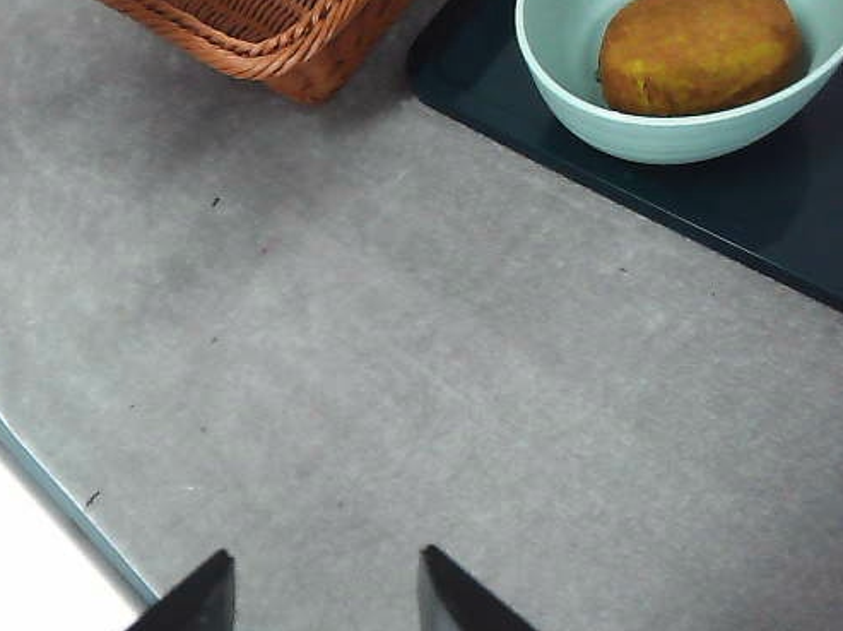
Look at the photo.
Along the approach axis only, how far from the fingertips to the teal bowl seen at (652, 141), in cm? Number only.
18.1

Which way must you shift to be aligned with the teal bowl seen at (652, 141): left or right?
right

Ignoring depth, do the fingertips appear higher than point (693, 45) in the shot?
no

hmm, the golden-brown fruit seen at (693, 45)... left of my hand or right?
right

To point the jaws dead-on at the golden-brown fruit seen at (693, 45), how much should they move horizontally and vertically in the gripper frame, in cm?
13.4 right / 8.7 up

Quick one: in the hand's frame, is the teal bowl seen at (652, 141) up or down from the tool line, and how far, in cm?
5.5 up

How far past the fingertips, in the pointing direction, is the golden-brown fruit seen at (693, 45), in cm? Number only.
20.2

